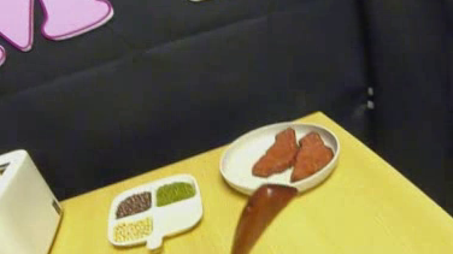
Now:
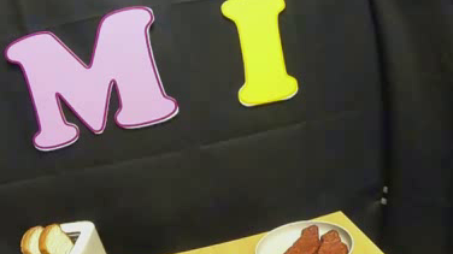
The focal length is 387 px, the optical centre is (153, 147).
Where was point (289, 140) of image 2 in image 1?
[248, 35]
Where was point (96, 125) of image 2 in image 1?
[23, 42]
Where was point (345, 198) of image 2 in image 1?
[323, 97]
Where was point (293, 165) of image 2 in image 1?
[257, 67]
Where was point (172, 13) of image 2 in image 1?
out of view
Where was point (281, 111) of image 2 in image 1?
[235, 5]
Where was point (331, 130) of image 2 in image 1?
[297, 25]
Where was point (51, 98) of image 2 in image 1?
out of view
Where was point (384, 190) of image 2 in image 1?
[369, 92]
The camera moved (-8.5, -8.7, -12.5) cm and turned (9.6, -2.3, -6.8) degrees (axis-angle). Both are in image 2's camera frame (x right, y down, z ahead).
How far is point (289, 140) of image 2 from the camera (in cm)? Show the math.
Match in image 1: (248, 35)
Lens distortion: too large to triangulate
Depth ≈ 96.0 cm
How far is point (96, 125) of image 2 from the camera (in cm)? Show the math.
Match in image 1: (23, 42)
Lens distortion: too large to triangulate
Depth ≈ 91.6 cm
